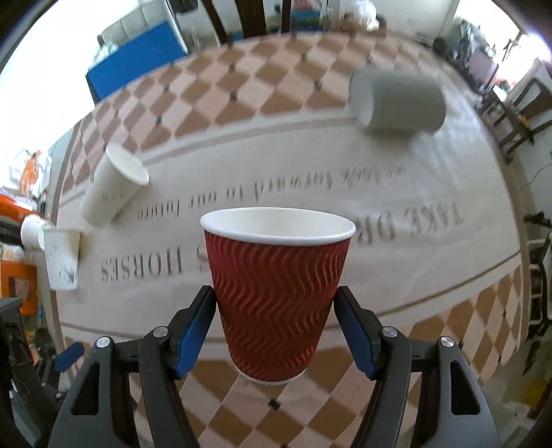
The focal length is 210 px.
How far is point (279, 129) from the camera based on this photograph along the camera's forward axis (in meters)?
0.237

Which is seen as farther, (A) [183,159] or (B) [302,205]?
(A) [183,159]

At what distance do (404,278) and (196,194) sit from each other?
0.249 metres

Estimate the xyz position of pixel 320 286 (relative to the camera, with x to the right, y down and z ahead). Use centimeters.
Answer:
(2.0, 2.3, 8.9)

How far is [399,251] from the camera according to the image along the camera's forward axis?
0.653ft

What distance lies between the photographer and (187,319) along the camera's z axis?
80 mm

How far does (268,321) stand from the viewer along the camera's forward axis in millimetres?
90

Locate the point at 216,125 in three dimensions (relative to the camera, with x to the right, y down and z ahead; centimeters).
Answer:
(-7.5, -14.2, 24.6)

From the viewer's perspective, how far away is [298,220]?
15.6 centimetres

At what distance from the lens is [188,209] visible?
0.744ft

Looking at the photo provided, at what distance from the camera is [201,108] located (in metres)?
0.256

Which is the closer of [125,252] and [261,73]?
[125,252]

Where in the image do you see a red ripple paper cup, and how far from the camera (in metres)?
(278, 292), 0.084 metres

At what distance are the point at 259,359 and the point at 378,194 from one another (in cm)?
20.1

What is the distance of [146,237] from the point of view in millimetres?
225

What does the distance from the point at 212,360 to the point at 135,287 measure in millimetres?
127

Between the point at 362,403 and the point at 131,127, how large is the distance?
51.6 centimetres

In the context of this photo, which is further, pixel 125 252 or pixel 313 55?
pixel 313 55

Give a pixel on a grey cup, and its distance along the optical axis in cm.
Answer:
[396, 100], 16.0 cm
